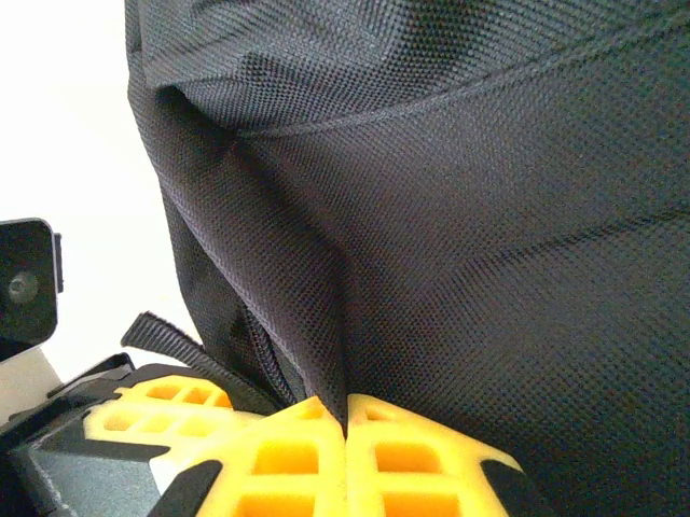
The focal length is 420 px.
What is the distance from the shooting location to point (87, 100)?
0.50 meters

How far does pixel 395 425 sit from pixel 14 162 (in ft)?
1.92

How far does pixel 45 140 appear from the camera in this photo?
493 mm

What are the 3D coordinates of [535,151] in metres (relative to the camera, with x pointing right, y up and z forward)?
(0.039, 0.022, 0.087)

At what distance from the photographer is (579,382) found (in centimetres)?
8.6

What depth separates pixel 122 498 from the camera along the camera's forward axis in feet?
0.34

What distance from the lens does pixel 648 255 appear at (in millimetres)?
79

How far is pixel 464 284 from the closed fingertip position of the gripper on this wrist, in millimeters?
40

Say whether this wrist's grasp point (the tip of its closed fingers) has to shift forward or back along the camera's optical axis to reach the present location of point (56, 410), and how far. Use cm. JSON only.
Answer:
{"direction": "forward", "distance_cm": 3.8}

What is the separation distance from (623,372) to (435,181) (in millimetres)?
56

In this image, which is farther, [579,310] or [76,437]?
[76,437]

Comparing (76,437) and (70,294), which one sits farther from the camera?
(70,294)

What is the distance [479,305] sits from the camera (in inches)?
3.91

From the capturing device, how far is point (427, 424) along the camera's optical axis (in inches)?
2.94

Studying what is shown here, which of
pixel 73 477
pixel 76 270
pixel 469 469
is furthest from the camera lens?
pixel 76 270

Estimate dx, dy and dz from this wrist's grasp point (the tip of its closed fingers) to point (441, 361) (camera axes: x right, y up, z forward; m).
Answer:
(0.022, 0.009, 0.010)

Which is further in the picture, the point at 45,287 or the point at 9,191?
the point at 9,191

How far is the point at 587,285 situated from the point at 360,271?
0.05 m

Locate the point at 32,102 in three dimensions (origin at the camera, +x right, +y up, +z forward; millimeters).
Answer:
(-361, 173, 475)

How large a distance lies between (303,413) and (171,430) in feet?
0.19

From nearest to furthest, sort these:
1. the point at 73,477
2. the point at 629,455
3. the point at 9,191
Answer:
1. the point at 629,455
2. the point at 73,477
3. the point at 9,191

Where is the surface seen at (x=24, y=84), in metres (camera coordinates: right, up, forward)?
(-0.364, 0.191, 0.467)

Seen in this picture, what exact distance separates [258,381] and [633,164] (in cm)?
10.4

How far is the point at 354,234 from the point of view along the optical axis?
112 millimetres

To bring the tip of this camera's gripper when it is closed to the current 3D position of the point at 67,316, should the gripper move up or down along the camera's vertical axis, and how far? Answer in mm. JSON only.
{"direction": "down", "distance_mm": 47}

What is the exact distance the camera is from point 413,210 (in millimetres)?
104

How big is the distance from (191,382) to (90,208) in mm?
496
